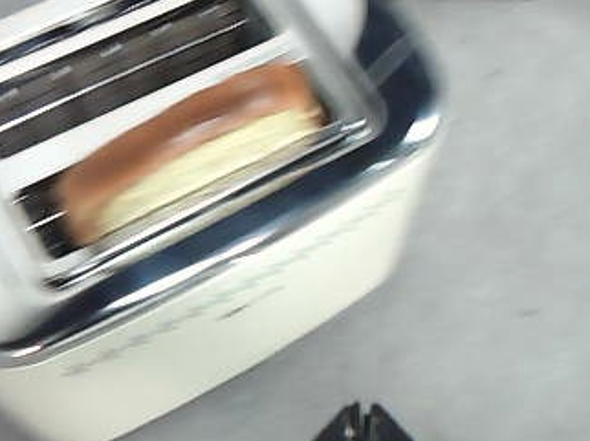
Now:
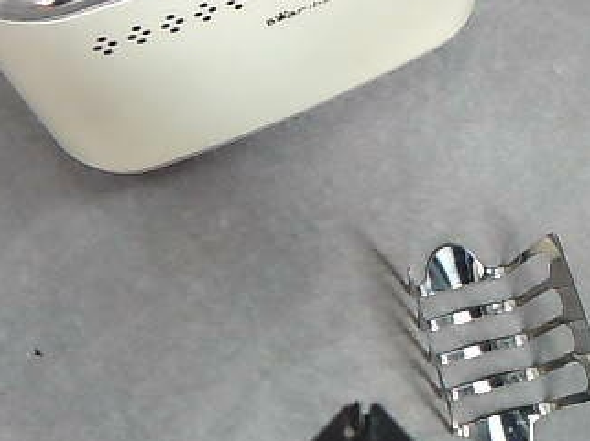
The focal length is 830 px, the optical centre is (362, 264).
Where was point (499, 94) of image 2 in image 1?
[429, 323]
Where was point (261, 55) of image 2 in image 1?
[216, 340]
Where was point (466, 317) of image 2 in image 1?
out of view
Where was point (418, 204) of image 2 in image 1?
hidden
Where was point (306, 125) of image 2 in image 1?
[257, 372]
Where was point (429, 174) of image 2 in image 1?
hidden
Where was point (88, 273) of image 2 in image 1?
out of view
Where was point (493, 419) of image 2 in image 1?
out of view
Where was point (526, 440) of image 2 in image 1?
out of view
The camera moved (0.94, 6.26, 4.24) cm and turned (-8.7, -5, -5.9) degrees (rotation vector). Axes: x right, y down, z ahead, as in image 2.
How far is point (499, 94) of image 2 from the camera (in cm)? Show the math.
In image 1: (429, 323)
Lens distortion: small
Without the rotation = (429, 323) rotated by (8.7, 5, 5.9) degrees = (503, 207)
Parallax in y = 207 − 94 = 113 px
Pixels from centre = 207 − 264 = -57 px
Depth = (focal length × move down − pixels from centre × move ahead) ÷ parallax = (830 × 6.26 − (-57) × 4.24) ÷ 113 = (5195.8 − (-241.68)) ÷ 113 = 5437.48 ÷ 113 = 48.1 cm
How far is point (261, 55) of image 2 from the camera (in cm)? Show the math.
In image 1: (216, 340)
Lens distortion: small
Without the rotation = (216, 340) rotated by (8.7, 5, 5.9) degrees = (289, 202)
Parallax in y = 202 − 55 = 147 px
Pixels from centre = 202 − 264 = -62 px
Depth = (focal length × move down − pixels from centre × move ahead) ÷ parallax = (830 × 6.26 − (-62) × 4.24) ÷ 147 = (5195.8 − (-262.88)) ÷ 147 = 5458.68 ÷ 147 = 37.1 cm
